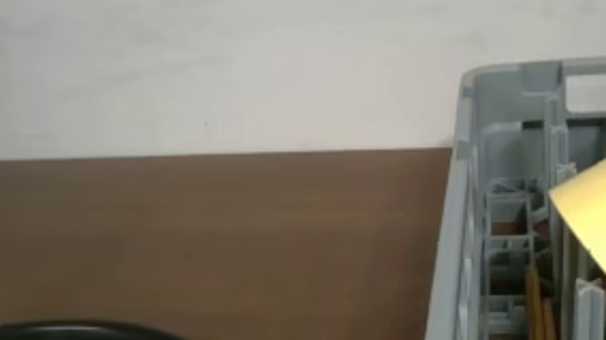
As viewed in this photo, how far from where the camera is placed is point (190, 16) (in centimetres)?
66.4

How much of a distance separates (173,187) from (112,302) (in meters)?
0.184

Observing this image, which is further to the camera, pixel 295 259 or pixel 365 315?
pixel 295 259

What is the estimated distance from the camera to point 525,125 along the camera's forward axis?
0.474 meters

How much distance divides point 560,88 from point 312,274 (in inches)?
8.56

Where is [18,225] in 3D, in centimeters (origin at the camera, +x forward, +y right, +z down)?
(63.9, -24.4, 5.0)

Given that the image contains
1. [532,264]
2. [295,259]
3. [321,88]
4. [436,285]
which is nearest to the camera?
[436,285]

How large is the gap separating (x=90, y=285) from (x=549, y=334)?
0.330 meters

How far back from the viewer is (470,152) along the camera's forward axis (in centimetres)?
37.2

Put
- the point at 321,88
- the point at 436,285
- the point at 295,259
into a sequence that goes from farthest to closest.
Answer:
the point at 321,88 > the point at 295,259 > the point at 436,285

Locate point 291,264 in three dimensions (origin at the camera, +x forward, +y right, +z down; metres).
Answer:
(0.495, -0.007, 0.067)

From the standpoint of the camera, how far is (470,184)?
1.168ft

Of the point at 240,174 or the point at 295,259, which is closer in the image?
the point at 295,259

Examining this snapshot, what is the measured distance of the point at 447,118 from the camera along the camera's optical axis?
62.8 centimetres

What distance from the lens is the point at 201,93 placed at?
0.694m

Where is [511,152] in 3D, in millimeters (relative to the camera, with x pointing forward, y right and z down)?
(474, 146, -12)

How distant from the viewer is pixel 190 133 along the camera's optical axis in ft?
2.348

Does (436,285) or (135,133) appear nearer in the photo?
(436,285)

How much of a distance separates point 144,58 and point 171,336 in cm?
36.1

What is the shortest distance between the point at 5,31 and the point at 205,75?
8.07 inches

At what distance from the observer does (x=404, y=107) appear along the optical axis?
636 millimetres

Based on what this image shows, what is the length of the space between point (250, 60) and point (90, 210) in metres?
0.196

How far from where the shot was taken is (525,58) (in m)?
0.583
